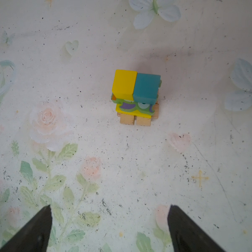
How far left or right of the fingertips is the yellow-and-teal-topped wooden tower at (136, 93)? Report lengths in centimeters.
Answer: Estimate: 3.7 cm to the right.
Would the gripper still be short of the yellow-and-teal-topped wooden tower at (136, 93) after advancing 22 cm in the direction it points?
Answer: no
